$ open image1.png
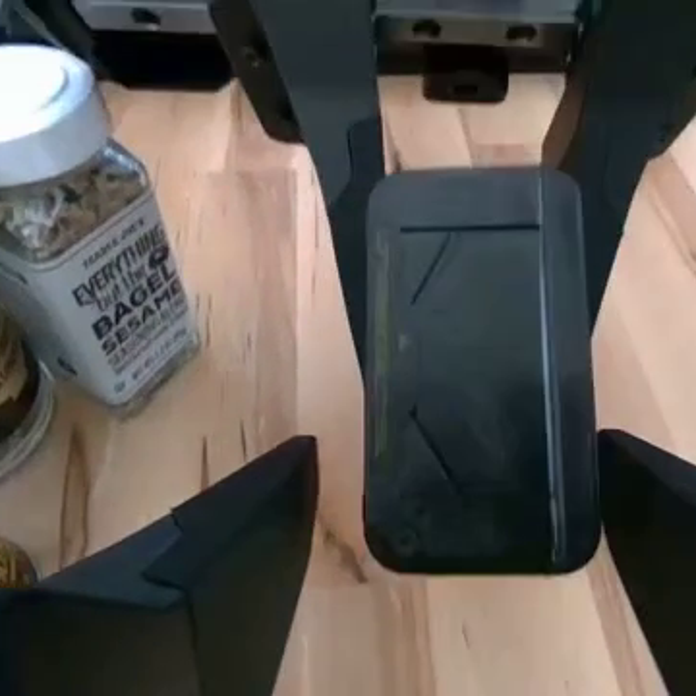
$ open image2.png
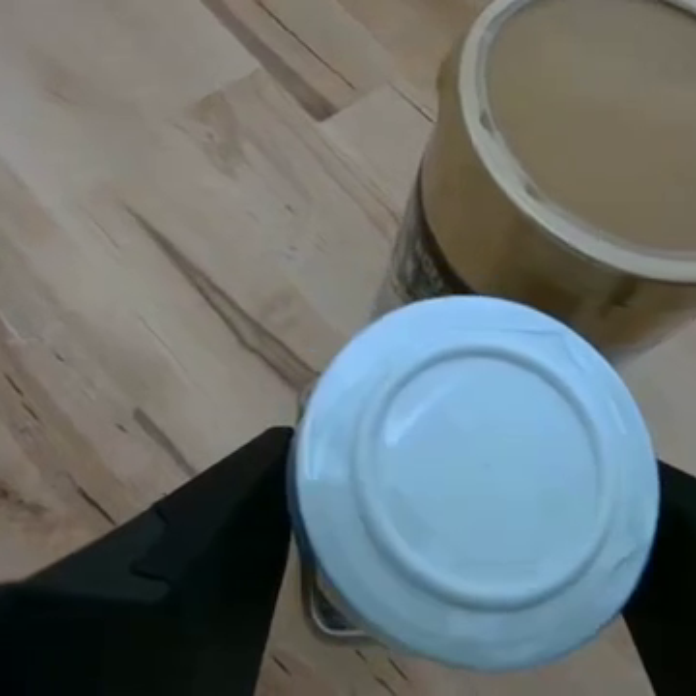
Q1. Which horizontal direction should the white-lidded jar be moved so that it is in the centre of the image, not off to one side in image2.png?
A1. left

